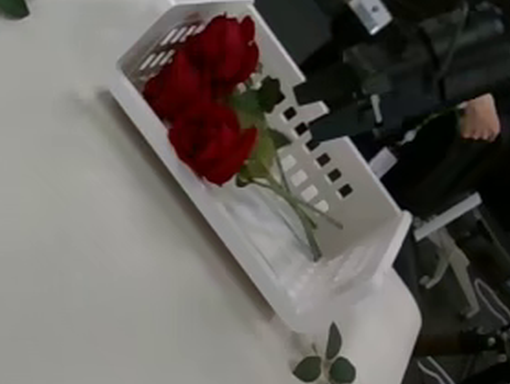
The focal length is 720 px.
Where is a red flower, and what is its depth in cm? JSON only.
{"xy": [215, 142], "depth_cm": 73.9}
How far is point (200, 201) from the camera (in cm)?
74.6
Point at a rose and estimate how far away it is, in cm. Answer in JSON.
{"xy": [178, 85], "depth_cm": 76.5}
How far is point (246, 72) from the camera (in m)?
0.80
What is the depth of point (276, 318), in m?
0.80
